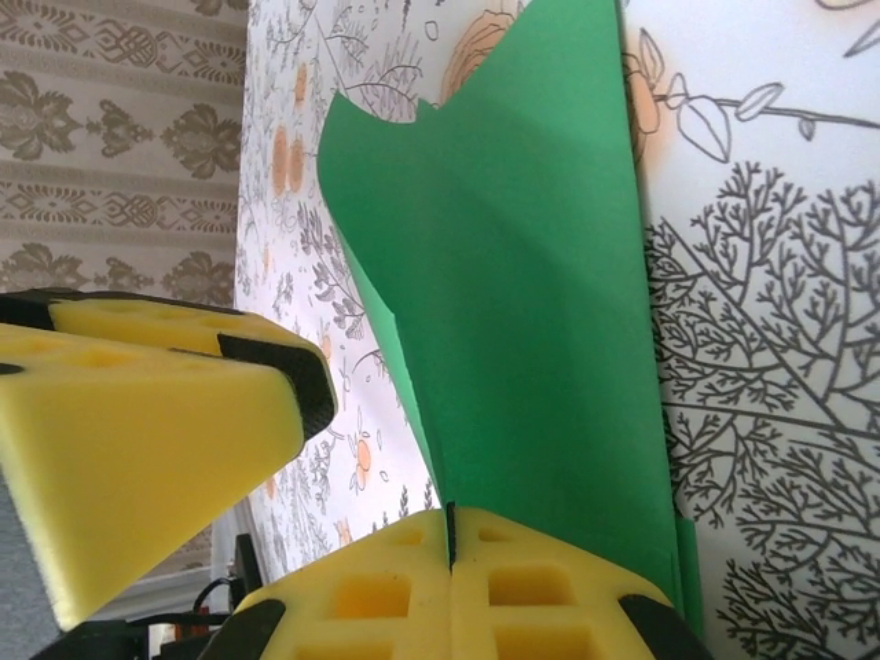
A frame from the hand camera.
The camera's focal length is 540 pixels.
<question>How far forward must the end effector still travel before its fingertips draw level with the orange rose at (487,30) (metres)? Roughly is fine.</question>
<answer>0.07 m</answer>
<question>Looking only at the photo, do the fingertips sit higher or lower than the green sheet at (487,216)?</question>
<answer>lower</answer>
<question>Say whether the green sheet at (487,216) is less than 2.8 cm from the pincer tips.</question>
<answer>no</answer>
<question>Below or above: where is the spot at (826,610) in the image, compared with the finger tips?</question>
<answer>below</answer>
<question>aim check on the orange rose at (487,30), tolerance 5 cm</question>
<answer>no</answer>
